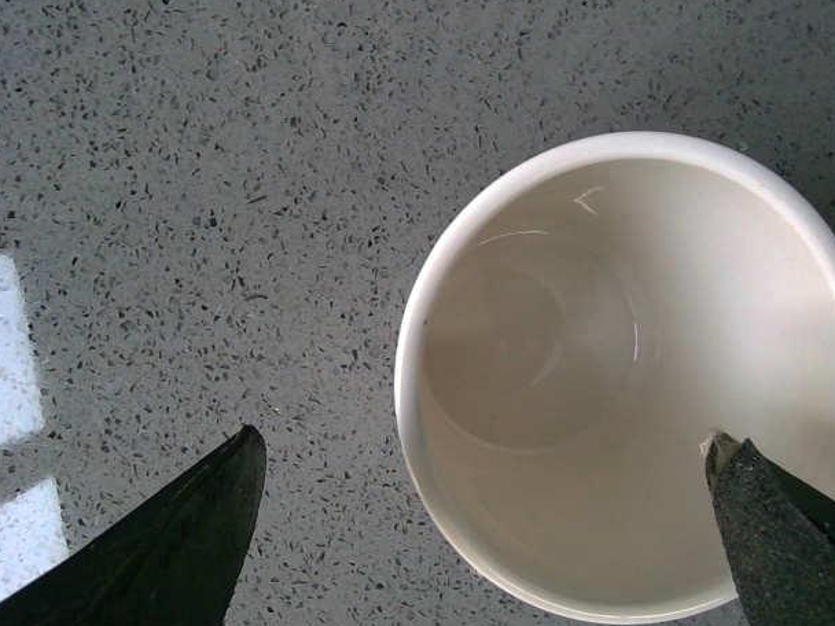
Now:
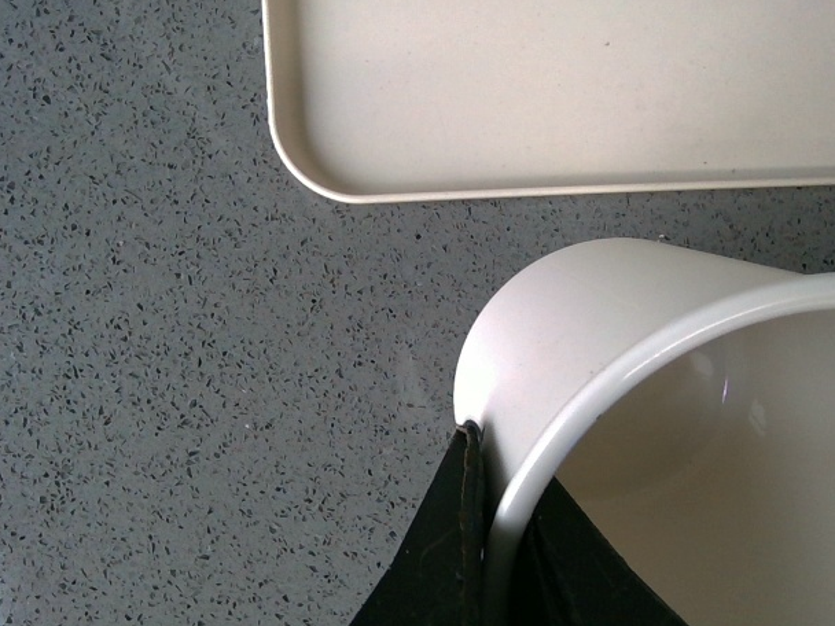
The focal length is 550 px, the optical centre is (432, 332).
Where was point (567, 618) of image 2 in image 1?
on the gripper
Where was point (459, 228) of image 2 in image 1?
out of view
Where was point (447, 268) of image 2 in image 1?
out of view
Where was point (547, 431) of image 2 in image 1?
moved
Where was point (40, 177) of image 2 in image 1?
out of view
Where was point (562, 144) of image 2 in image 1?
out of view
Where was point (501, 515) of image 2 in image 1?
moved
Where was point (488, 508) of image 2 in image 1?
on the gripper
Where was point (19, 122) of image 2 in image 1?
out of view
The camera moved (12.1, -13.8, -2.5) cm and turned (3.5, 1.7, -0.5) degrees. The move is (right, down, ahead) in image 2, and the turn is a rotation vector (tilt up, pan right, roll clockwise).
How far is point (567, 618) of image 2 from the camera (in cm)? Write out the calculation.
Match in image 1: it moves with the camera, so can't triangulate
Depth ≈ 6.2 cm
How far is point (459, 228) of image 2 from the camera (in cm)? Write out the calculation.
Match in image 1: out of view, so can't triangulate
Depth ≈ 22.1 cm
